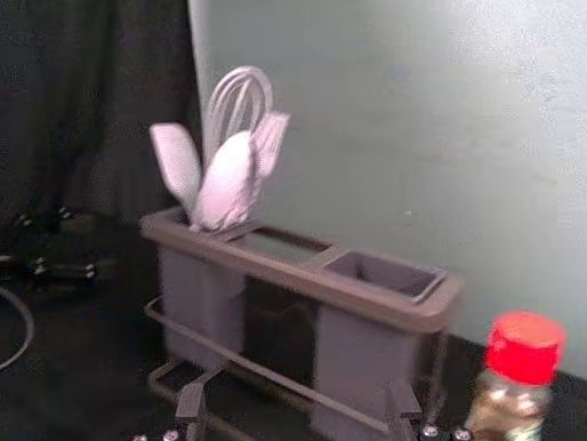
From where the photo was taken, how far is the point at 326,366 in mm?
288

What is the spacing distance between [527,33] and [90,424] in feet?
2.381

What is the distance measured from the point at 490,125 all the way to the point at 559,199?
14.9cm

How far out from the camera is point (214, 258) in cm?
30.9

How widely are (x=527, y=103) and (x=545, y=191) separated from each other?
134mm

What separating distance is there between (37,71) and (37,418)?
0.644m

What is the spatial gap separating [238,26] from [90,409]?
78.3 centimetres

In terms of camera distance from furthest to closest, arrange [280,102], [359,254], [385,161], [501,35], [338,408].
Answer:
[280,102]
[385,161]
[501,35]
[359,254]
[338,408]

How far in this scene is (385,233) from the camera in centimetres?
86.0

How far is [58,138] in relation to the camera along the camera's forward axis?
2.722 feet

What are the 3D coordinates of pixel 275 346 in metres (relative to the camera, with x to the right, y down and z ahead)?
(-0.019, 0.134, 0.474)

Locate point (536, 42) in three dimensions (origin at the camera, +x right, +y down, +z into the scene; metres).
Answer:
(0.341, -0.250, 0.658)

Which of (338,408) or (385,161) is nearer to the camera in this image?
(338,408)

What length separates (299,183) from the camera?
93.4 centimetres

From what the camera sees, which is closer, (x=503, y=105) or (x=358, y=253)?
(x=358, y=253)

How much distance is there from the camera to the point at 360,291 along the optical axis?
0.827 feet

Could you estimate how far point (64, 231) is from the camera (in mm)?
452

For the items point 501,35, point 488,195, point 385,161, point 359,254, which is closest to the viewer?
point 359,254

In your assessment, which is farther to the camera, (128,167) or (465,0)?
(128,167)

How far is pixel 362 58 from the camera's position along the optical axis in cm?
79.5

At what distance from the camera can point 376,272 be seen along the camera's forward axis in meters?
0.300

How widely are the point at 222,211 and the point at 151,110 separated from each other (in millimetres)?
695

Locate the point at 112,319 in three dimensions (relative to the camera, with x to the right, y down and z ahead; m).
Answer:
(-0.206, 0.112, 0.496)
